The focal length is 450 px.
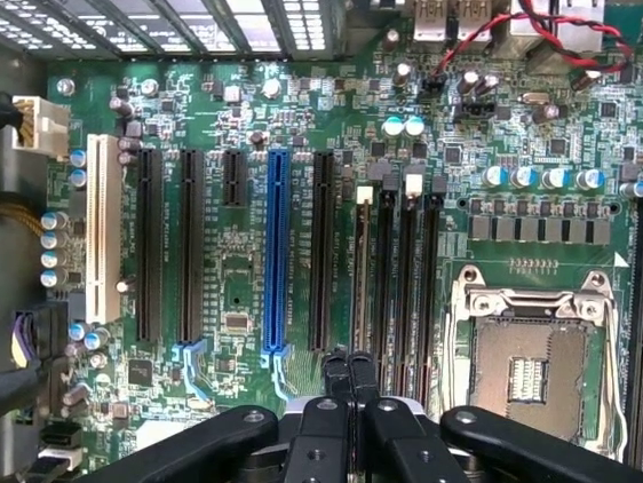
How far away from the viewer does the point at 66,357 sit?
0.21m

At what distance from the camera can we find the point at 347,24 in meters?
0.20

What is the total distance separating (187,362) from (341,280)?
7.9 centimetres

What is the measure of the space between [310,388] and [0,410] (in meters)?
0.12

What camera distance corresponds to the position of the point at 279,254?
0.20 meters

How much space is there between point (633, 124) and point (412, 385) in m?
0.15

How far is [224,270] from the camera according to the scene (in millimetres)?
214

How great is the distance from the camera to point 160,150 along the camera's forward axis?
208 millimetres

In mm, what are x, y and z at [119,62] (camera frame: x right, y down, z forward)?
(-97, -86, 211)

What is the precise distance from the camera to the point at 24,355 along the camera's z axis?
0.585ft

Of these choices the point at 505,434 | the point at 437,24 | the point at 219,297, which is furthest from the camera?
the point at 219,297

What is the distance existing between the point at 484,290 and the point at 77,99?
0.21 metres

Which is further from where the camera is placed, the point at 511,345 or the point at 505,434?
the point at 511,345

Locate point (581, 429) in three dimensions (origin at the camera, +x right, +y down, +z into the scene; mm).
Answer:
(118, 86, 206)

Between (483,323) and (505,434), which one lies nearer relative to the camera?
(505,434)

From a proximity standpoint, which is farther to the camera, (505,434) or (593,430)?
(593,430)

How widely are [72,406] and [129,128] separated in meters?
0.14

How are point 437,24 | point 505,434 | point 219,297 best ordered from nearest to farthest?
point 505,434 < point 437,24 < point 219,297

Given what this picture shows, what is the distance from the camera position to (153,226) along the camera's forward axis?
20.8 centimetres

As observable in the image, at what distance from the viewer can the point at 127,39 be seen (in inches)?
7.47

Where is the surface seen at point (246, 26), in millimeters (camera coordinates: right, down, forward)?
(-30, -85, 177)

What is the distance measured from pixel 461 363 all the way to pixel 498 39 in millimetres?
141

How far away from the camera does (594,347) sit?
20.5cm
